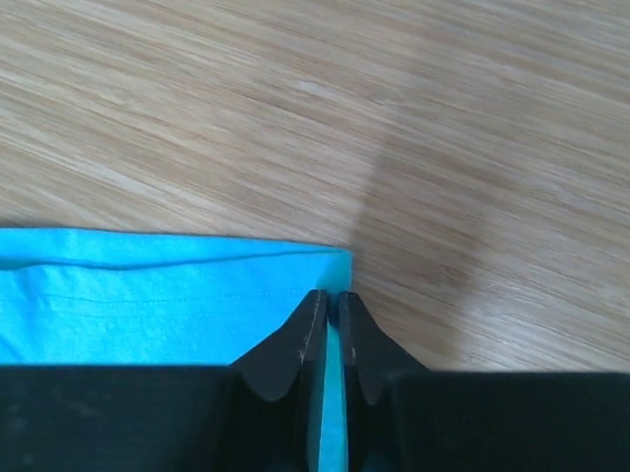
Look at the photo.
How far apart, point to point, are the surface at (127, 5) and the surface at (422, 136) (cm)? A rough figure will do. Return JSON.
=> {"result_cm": 11}
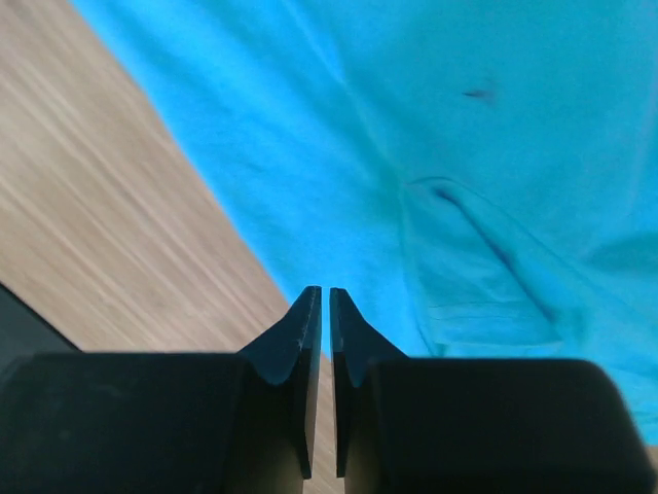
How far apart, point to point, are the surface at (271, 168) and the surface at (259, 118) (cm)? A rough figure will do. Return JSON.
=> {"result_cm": 2}
